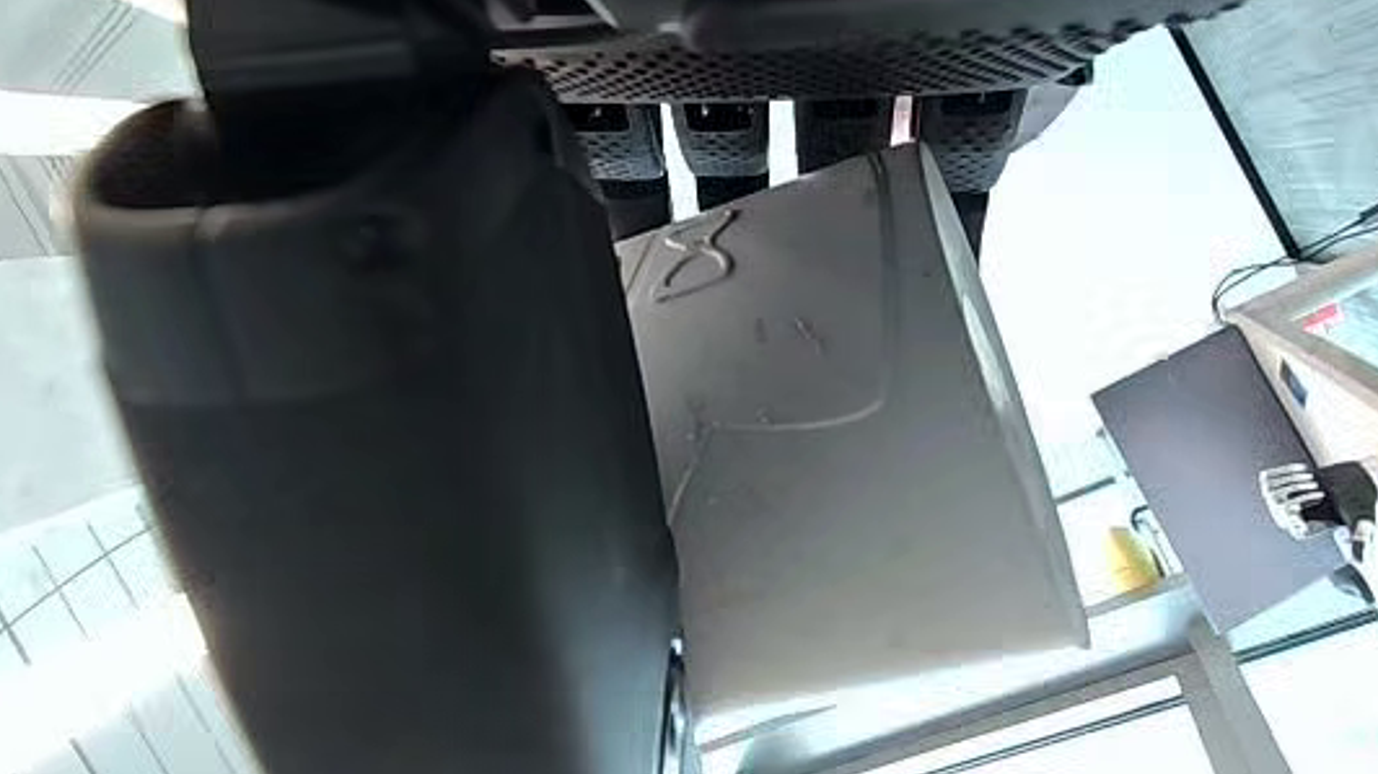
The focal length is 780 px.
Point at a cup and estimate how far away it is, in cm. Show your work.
Pixel: (830, 449)
Endpoints: (797, 180), (893, 675)
Size in the image = √((893 − 797)² + (675 − 180)²) = 504 px
True size ≈ 6.4 cm
Distance from the camera = focal length × true size ÷ size in the image = 780 × 6.4 ÷ 504 = 9.9 cm
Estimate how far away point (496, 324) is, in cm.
5.0
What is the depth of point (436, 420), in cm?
4.7
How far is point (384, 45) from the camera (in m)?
0.049
